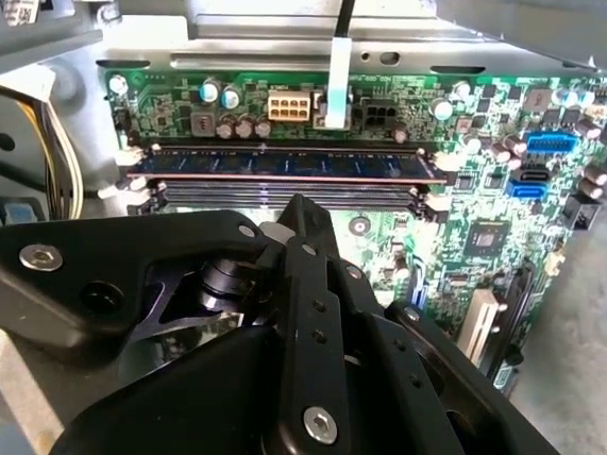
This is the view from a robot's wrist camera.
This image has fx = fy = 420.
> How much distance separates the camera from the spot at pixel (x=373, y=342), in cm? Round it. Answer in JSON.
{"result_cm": 9}
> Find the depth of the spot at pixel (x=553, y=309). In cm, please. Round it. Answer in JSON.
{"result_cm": 26}
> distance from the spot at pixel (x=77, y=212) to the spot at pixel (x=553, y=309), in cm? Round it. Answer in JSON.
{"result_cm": 28}
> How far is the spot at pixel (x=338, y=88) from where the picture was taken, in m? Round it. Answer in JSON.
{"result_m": 0.18}
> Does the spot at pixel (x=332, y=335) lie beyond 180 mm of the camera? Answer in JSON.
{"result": false}
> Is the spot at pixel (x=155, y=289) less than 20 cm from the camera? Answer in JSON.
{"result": true}
